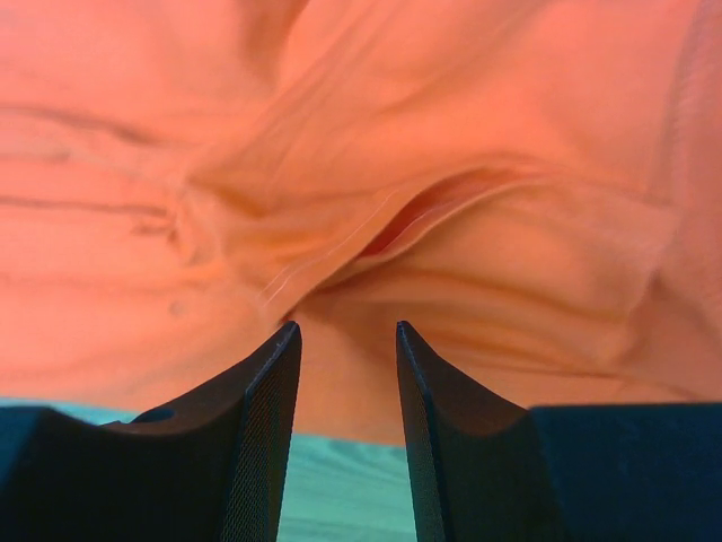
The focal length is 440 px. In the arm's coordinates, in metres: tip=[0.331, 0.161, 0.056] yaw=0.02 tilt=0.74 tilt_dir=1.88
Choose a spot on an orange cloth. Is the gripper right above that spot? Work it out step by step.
Orange cloth: at (485, 172)
Going straight down, the gripper lands at: (368, 309)
Offset right in the picture ≈ 0.044 m
Offset up in the picture ≈ 0.053 m
Picture right, in the arm's axes = (cos(yaw), sin(yaw)) = (cos(0.02), sin(0.02)) = (1.000, 0.020)
Picture up, in the arm's axes = (-sin(yaw), cos(yaw)) = (-0.020, 1.000)
Move = offset right * picture right + offset up * picture up = 0.044 * (1.000, 0.020) + 0.053 * (-0.020, 1.000) = (0.043, 0.054) m
Goal = tip + move = (0.331, 0.161) + (0.043, 0.054) = (0.374, 0.215) m
Length of the move = sqrt(0.043^2 + 0.054^2) = 0.069 m
Lined up (within 0.02 m)? 0.069 >= 0.02, so no
